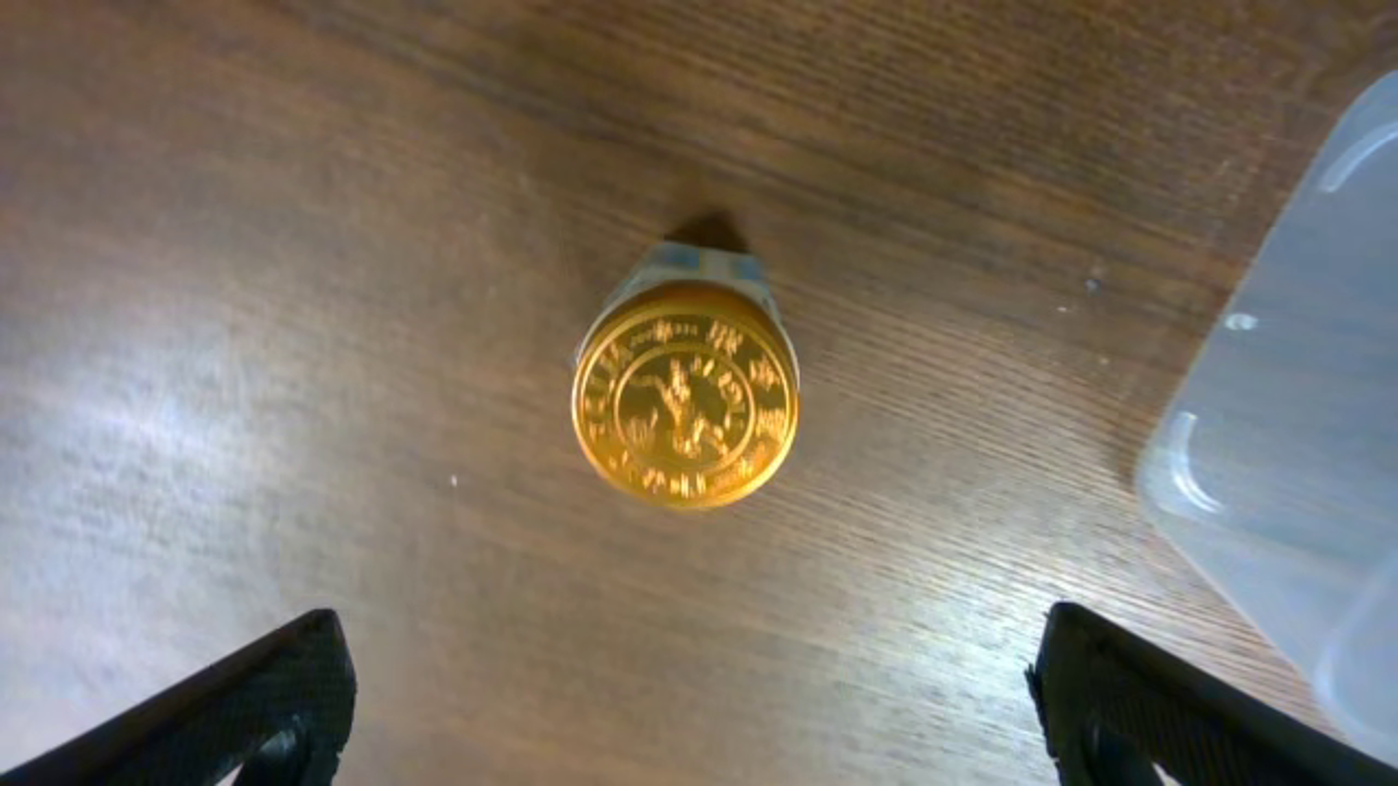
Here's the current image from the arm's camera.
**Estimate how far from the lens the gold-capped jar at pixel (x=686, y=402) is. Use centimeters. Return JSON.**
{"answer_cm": 12.0}

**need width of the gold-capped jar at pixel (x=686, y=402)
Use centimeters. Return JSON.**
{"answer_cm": 3.7}

